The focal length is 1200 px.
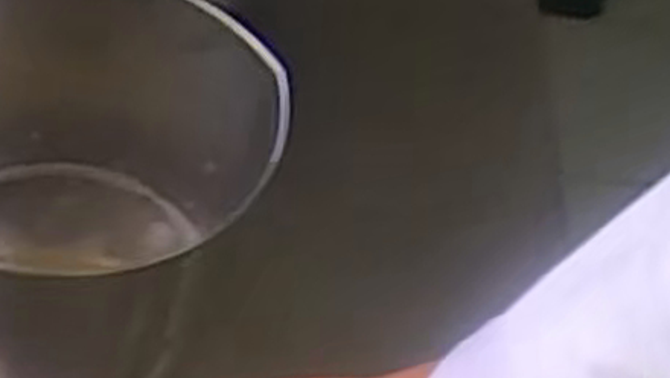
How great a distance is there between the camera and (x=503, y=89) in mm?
2137

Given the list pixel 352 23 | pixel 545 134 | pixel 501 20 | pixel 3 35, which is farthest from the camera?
pixel 545 134

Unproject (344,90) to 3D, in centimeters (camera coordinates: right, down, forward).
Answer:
(1.4, -15.2, 189.1)

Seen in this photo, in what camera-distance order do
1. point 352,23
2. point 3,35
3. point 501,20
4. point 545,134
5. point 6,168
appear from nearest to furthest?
point 3,35, point 6,168, point 352,23, point 501,20, point 545,134

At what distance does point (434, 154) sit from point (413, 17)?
0.963 ft

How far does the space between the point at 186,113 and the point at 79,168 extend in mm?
75

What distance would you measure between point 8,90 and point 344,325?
1555mm

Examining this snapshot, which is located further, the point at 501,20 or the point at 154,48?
the point at 501,20

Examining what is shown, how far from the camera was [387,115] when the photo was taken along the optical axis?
198.3 cm

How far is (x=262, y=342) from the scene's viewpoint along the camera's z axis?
2.174 metres

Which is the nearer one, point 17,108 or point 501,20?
point 17,108

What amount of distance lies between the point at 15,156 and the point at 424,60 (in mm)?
1302

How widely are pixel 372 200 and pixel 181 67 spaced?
1381mm

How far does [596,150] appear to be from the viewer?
7.774 ft

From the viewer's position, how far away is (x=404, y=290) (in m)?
2.199

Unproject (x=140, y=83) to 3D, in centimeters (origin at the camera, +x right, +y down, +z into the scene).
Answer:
(-11.5, -6.3, 71.2)

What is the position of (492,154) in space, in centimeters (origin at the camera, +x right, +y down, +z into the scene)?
(27.8, -6.0, 219.4)

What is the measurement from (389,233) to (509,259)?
253mm

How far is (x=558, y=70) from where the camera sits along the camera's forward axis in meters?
2.230

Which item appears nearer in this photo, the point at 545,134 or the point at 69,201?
the point at 69,201

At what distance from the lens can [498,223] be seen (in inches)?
90.22

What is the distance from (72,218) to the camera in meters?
0.717

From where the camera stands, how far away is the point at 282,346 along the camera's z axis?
2.118 m
